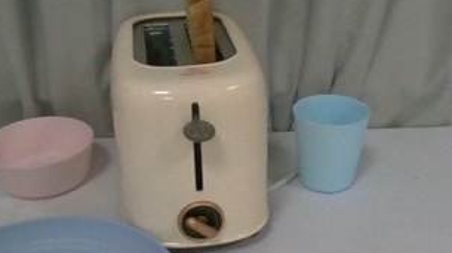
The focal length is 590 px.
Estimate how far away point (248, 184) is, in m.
0.505
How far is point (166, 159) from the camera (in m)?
0.480
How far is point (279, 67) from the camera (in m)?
0.671
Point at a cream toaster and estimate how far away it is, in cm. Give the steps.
Pixel: (191, 122)
Opposite edges: (114, 130), (267, 130)
Apparent size = 267 - 114 = 153 px
Real size ≈ 12.8 cm
Depth = focal length · real size / apparent size = 590 · 12.8 / 153 = 49.4 cm
